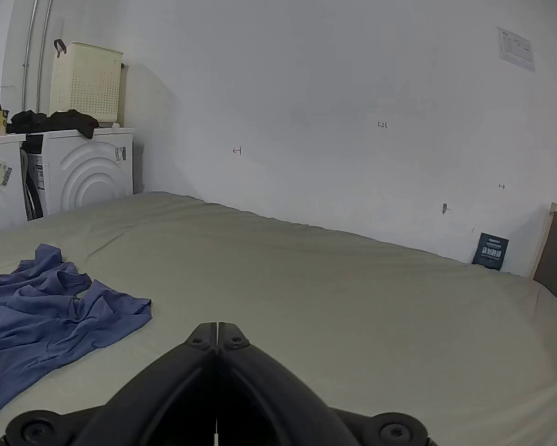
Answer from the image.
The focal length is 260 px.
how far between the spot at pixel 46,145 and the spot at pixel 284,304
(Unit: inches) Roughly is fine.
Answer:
42 in
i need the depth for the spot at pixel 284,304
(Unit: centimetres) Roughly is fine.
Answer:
55 cm
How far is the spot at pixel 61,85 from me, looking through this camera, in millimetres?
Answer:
963 mm
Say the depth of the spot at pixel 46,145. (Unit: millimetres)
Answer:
725 mm
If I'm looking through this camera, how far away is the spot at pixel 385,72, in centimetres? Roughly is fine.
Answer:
90 cm
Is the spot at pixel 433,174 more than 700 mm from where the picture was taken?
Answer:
yes
